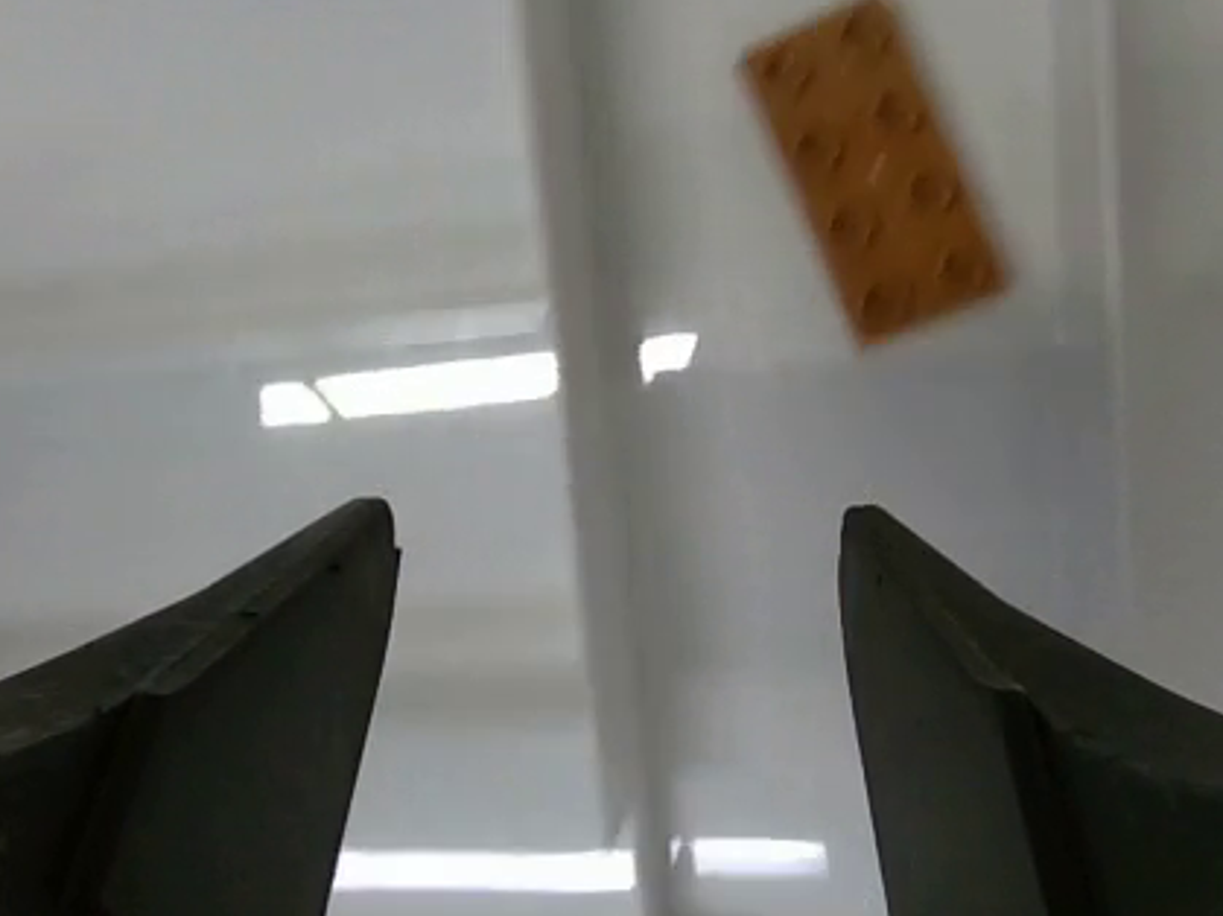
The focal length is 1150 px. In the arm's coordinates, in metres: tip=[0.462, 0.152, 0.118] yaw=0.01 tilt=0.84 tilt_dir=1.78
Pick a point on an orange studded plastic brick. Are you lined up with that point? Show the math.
Orange studded plastic brick: pixel (868, 150)
Spot straight below the gripper: (725, 453)
Gap right in the image ≈ 0.030 m
Gap up in the image ≈ 0.061 m
Image right, in the arm's axes = (cos(yaw), sin(yaw)) = (cos(0.01), sin(0.01)) = (1.000, 0.010)
Image up, in the arm's axes = (-sin(yaw), cos(yaw)) = (-0.010, 1.000)
Move = gap right · image right + gap up · image up = 0.030 · (1.000, 0.010) + 0.061 · (-0.010, 1.000) = (0.029, 0.061) m
Target = tip + move = (0.462, 0.152) + (0.029, 0.061) = (0.491, 0.213) m
Length of the move = √(0.029² + 0.061²) = 0.068 m
Lined up (within 0.02 m)? 0.068 ≥ 0.02, so no
